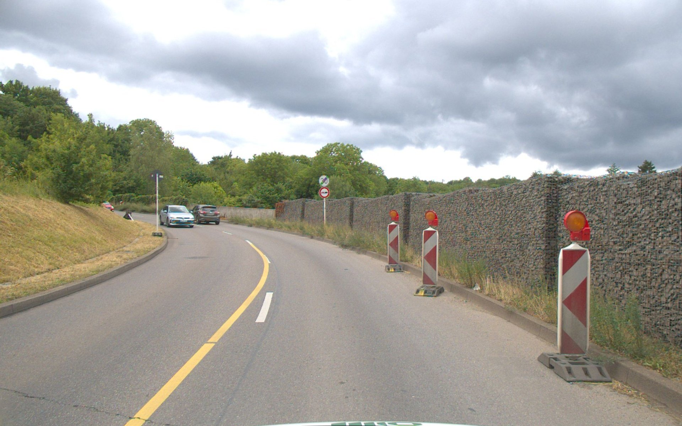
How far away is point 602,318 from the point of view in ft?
20.0

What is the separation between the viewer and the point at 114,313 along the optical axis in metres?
8.66

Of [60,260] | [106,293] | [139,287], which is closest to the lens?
[106,293]

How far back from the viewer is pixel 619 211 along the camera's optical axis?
7.61m

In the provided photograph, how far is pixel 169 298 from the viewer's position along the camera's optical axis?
33.5ft

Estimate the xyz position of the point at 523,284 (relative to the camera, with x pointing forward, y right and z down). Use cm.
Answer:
(992, 305, 124)

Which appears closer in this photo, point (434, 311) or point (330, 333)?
point (330, 333)

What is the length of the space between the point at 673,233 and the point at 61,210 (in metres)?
20.0

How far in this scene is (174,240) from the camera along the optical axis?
28.5 metres

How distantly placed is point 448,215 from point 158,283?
748 cm

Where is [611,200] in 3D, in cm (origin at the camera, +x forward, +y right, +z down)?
(792, 366, -12)

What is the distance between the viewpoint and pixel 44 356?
612 centimetres

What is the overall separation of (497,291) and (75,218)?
16.3 metres

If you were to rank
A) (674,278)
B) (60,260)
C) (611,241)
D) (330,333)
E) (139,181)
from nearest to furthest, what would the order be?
(674,278) < (330,333) < (611,241) < (60,260) < (139,181)

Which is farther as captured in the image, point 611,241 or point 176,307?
point 176,307

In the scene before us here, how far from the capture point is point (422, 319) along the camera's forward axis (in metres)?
8.37

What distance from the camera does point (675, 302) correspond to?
6347mm

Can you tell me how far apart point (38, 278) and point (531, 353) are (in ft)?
33.0

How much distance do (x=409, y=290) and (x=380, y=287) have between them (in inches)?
24.6

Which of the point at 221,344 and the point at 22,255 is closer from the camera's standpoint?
the point at 221,344

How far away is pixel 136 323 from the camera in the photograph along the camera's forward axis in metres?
7.92

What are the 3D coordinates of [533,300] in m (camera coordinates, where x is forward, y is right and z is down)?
(8.89, 2.89, 1.34)

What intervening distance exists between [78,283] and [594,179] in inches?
373
